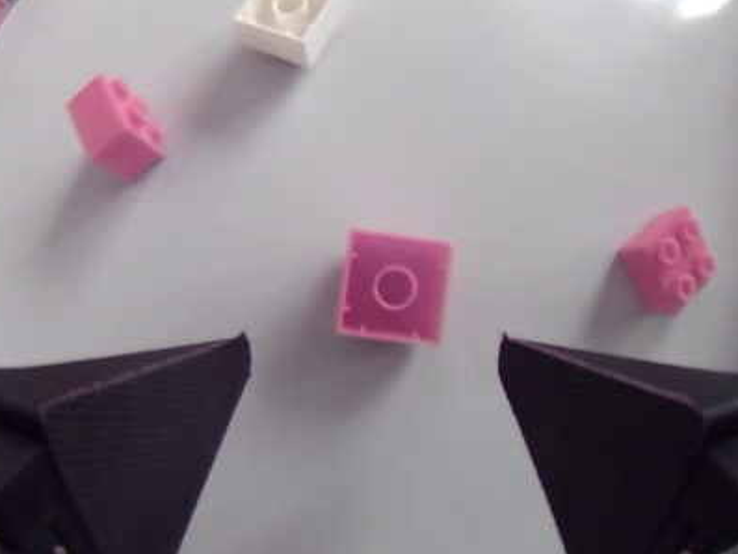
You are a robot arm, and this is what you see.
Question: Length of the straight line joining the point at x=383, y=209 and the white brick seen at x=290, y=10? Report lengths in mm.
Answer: 87 millimetres

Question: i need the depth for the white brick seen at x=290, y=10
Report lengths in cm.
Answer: 13.7 centimetres

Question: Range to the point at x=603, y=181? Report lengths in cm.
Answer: 14.9 centimetres

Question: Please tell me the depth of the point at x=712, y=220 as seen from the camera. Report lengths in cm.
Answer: 14.9 centimetres

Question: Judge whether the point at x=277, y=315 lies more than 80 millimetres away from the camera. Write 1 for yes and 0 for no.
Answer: 1

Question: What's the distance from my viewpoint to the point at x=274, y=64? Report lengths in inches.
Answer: 5.9 inches

